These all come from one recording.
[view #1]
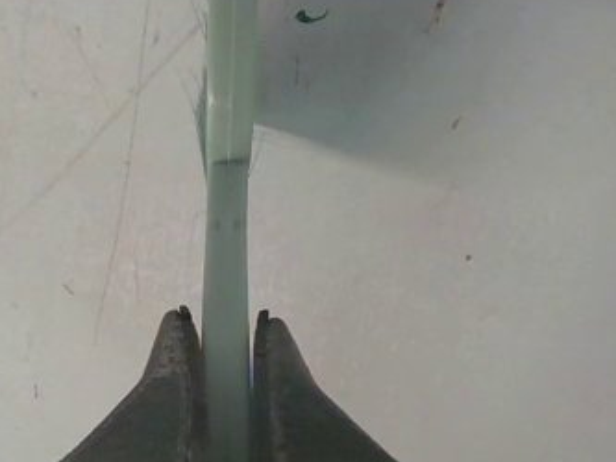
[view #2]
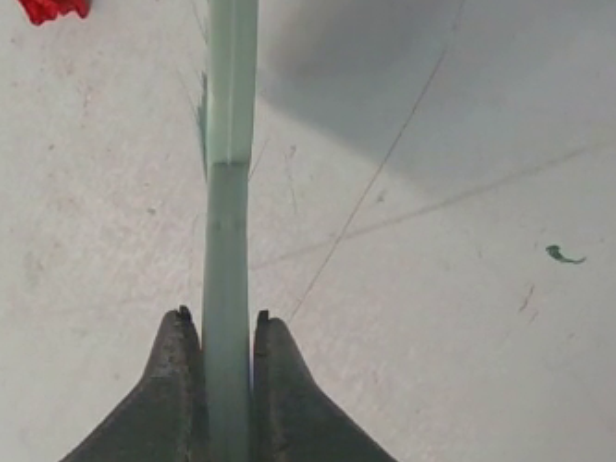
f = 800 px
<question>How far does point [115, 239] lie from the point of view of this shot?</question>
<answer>approx. 34 cm</answer>
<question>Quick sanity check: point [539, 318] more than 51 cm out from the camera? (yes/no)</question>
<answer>no</answer>
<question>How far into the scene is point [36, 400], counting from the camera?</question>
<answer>approx. 37 cm</answer>
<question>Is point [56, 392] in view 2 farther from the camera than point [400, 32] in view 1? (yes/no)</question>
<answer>yes</answer>
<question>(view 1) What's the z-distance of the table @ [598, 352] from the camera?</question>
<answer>approx. 26 cm</answer>
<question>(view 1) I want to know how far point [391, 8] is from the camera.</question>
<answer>approx. 26 cm</answer>
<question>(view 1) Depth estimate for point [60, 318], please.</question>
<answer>approx. 35 cm</answer>
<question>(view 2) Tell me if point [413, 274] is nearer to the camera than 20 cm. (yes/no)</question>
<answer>no</answer>
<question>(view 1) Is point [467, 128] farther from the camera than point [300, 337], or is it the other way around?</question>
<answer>point [300, 337]</answer>
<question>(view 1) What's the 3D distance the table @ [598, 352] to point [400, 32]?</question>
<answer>approx. 12 cm</answer>
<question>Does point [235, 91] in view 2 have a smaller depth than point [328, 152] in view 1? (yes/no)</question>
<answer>yes</answer>
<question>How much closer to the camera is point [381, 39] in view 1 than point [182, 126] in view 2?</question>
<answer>6 cm</answer>
